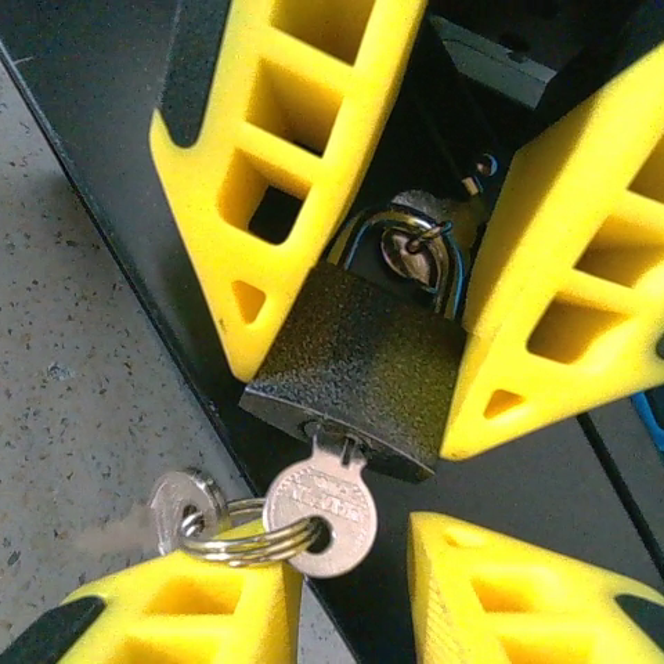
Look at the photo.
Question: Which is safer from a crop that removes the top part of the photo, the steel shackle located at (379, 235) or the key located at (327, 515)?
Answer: the key

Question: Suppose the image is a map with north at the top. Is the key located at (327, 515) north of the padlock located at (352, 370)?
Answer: no

